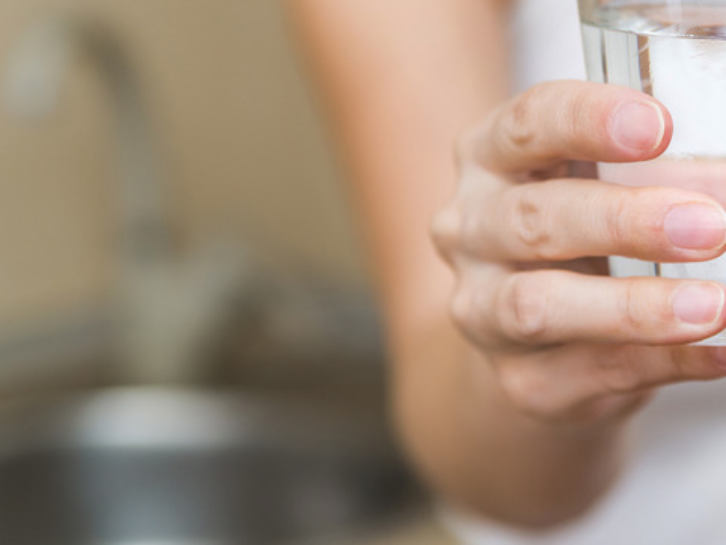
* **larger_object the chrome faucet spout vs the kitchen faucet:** The kitchen faucet
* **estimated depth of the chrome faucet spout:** 1.3 m
